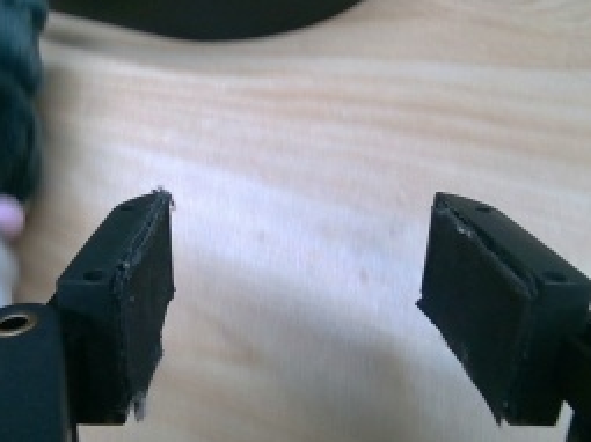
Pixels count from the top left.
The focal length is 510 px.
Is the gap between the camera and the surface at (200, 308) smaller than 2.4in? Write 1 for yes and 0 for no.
0

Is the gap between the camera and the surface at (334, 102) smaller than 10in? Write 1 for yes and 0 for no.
1

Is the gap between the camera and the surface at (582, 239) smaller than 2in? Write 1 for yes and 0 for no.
0

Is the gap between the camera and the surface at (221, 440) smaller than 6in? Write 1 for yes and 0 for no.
1

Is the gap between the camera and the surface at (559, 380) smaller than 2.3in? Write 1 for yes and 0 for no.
0

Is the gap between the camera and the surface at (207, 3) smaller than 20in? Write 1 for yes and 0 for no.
1

